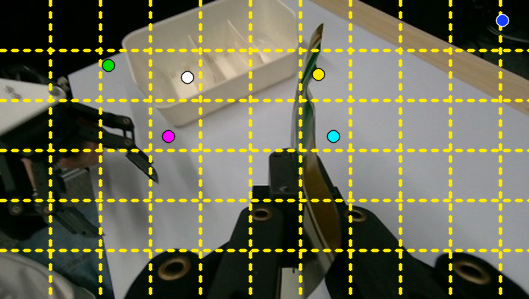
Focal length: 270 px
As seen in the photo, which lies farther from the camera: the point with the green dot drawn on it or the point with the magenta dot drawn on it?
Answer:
the point with the green dot drawn on it
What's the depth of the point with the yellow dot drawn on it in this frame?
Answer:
approximately 42.5 cm
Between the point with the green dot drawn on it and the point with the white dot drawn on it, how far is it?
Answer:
approximately 19.5 cm
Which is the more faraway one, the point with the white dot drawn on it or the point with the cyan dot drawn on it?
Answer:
the point with the white dot drawn on it
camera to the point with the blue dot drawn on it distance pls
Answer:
approximately 136.2 cm
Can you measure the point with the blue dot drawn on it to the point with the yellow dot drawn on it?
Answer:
approximately 155.0 cm
